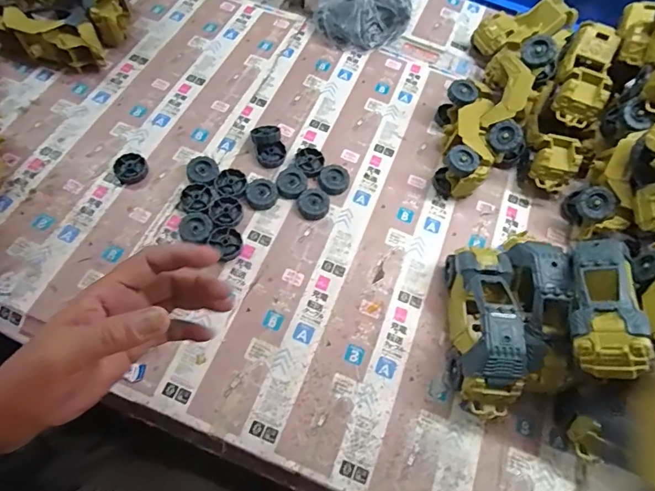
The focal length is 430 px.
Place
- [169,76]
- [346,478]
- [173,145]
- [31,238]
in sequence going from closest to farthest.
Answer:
1. [346,478]
2. [31,238]
3. [173,145]
4. [169,76]

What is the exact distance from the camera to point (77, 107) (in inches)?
23.18

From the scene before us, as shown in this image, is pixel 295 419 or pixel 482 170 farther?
pixel 482 170

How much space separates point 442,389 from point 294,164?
12.66 inches

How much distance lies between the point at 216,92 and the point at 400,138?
0.879 feet

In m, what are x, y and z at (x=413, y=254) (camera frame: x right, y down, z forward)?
(0.105, 0.011, 0.521)

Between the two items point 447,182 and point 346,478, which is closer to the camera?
point 346,478

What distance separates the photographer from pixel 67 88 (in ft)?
1.977

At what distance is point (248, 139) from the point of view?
22.57 inches

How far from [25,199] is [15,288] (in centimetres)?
11.8

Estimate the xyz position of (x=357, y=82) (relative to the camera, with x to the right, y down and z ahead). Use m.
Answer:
(0.044, -0.244, 0.637)

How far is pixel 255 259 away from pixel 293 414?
0.579 ft

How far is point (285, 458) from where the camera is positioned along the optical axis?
412 millimetres

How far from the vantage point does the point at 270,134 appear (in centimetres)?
55.1

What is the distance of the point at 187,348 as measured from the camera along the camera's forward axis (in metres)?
0.446

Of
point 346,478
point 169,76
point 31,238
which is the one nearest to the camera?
point 346,478

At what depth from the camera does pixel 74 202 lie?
0.518m

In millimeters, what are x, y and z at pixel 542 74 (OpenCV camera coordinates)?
(288, -229, 571)

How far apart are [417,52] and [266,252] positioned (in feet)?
1.363

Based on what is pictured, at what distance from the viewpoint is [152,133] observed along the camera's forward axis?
1.871 feet

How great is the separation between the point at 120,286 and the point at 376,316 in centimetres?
27.8

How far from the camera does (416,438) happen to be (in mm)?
431

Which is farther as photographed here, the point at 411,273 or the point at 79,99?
the point at 79,99
